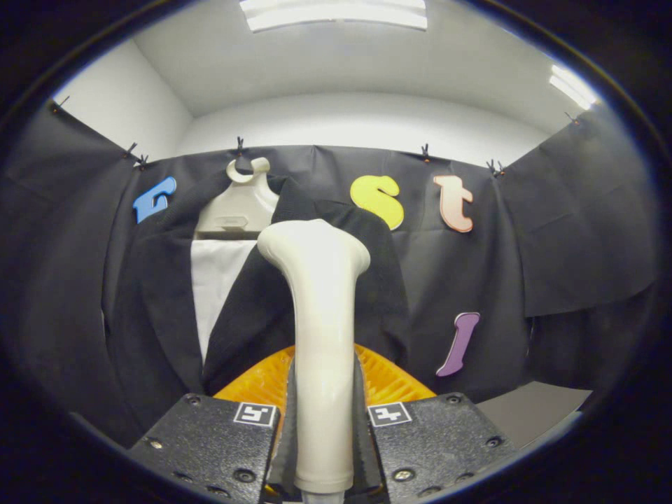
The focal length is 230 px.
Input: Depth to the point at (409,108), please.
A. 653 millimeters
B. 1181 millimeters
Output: B. 1181 millimeters
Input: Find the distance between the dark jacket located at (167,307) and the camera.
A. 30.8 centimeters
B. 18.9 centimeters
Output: B. 18.9 centimeters
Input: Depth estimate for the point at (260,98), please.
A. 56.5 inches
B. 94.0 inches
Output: A. 56.5 inches
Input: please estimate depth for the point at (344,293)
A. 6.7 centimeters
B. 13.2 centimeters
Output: B. 13.2 centimeters
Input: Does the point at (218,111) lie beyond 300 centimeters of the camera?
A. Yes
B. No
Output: B. No
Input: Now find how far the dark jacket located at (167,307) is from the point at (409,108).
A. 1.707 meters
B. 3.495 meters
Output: A. 1.707 meters
